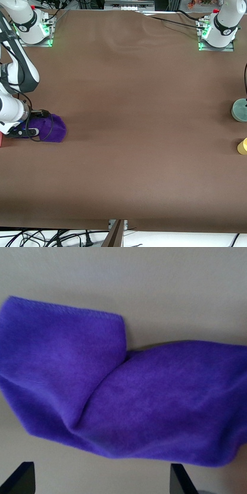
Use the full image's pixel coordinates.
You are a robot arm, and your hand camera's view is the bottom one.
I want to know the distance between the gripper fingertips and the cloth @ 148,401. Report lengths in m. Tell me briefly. My estimate: 0.077m.
